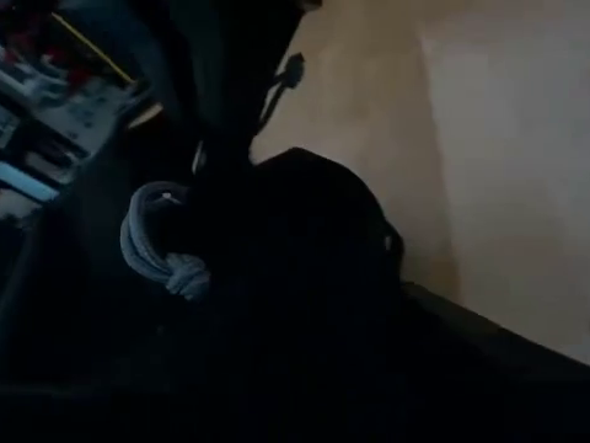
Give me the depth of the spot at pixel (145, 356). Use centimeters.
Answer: Estimated at 6.3 centimeters.
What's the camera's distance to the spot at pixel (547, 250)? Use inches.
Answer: It's about 6.9 inches away.
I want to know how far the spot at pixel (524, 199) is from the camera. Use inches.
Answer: Depth: 7.6 inches.
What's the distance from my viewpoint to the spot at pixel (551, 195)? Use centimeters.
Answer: It's roughly 18.7 centimeters from the lens.
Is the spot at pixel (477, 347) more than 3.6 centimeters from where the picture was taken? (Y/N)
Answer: Y.
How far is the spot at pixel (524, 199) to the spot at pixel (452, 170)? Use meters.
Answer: The distance is about 0.042 meters.
